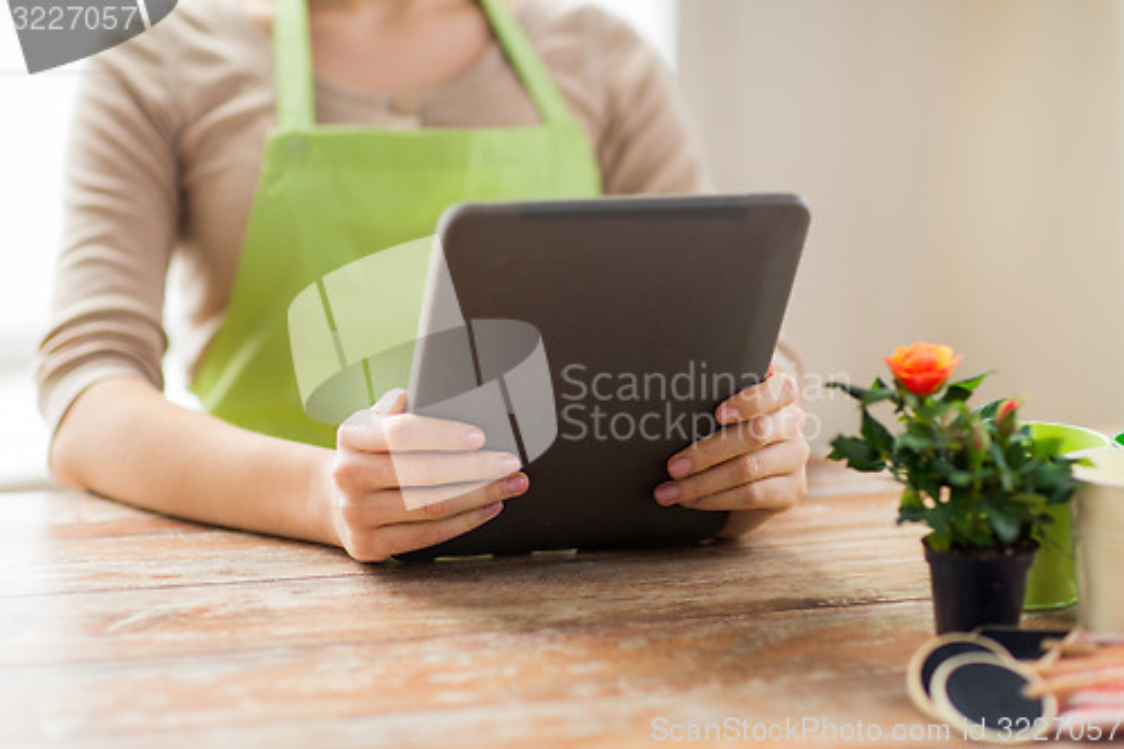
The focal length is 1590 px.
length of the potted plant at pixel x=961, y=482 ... 15.9 cm
